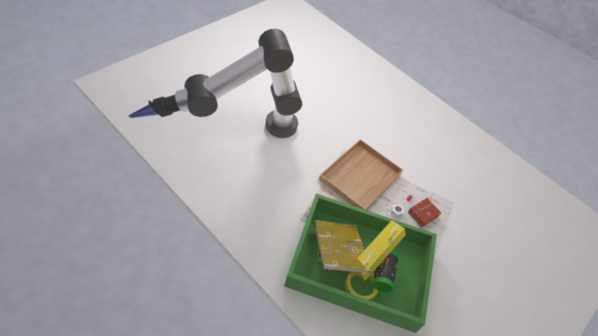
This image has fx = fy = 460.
Q1. Please compute the straight-line distance between the box at (424, 212) and the tray at (360, 175). Measure in metres.
A1. Approximately 0.25 m

Q2. The box at (424, 212): less than 0.6 m from camera?
A2. No

Q3. Tell me the distance from the viewpoint to the tray at (360, 175). Measure in metres.
A3. Approximately 1.63 m

